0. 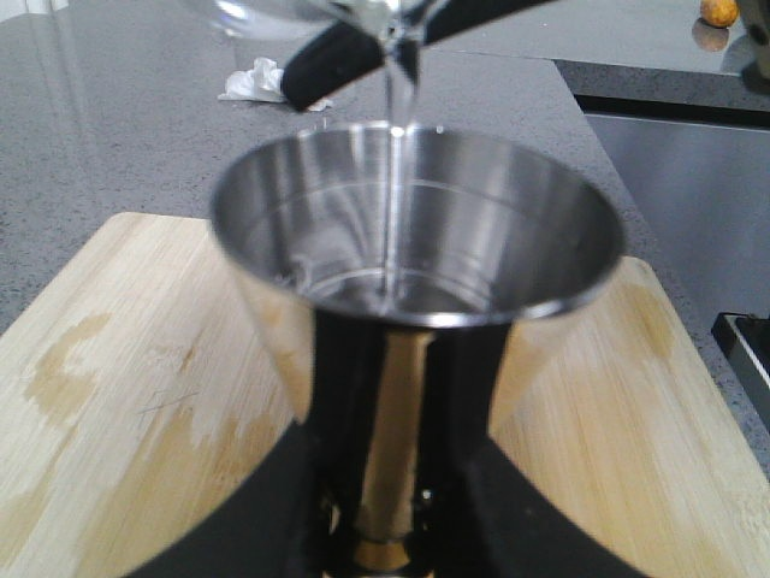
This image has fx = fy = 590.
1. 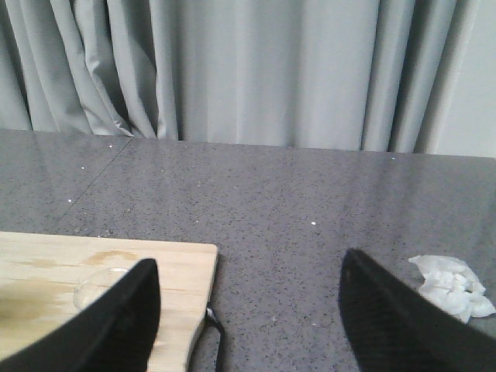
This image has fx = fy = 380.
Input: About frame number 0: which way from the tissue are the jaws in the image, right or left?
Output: right
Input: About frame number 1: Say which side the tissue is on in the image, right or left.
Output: right
